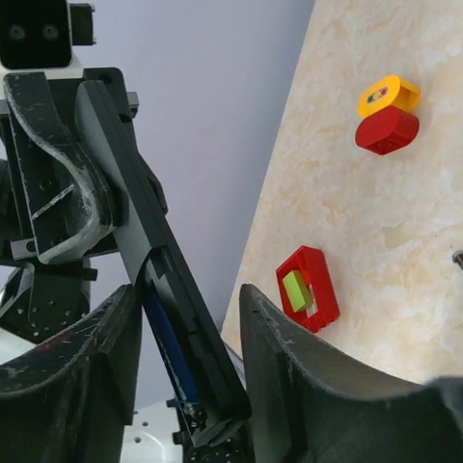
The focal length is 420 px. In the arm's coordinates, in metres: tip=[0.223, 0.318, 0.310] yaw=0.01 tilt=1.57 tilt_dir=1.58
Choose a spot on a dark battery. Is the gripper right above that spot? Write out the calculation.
Dark battery: pixel (462, 259)
Where the gripper would land: (188, 291)
Gap right in the image ≈ -0.046 m, after correcting for the viewing angle (in raw pixels, the point is right of the landing spot)
Gap up in the image ≈ 0.135 m
Image right, in the arm's axes = (cos(yaw), sin(yaw)) = (cos(0.01), sin(0.01)) = (1.000, 0.010)
Image up, in the arm's axes = (-sin(yaw), cos(yaw)) = (-0.010, 1.000)
Move = gap right × image right + gap up × image up = -0.046 × (1.000, 0.010) + 0.135 × (-0.010, 1.000) = (-0.047, 0.135) m
New position = tip + move = (0.223, 0.318) + (-0.047, 0.135) = (0.176, 0.453) m
Length of the move = √((-0.047)² + 0.135²) = 0.143 m
Lined up (within 0.02 m)? 0.143 ≥ 0.02, so no
